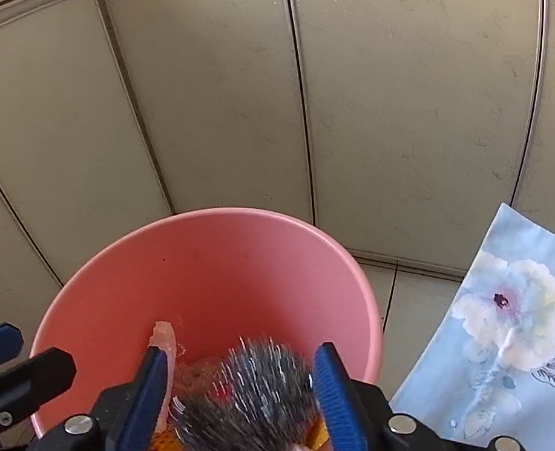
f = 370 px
Length of the straight line joining the point at 290,146 and the point at 517,347? Answer in centimetres. Answer in JSON.
=> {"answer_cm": 58.4}
Length of the straight line joining the point at 334,356 and the point at 289,174? Answer in centimetres. Answer in JSON.
=> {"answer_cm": 65.5}
Length of the straight line joining the point at 377,434 and the point at 380,287? Answer in centimetres. Answer in JSON.
=> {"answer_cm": 76.1}
the camera and the point at 290,146 less than 40 cm apart? Answer in JSON.
=> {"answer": false}
The point at 365,411 — depth? Answer in centimetres. Answer in JSON.
=> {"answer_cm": 8.3}
Please tell me the depth of the point at 334,356 as seen from the camera. Answer in centimetres. Answer in JSON.
=> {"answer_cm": 11.0}
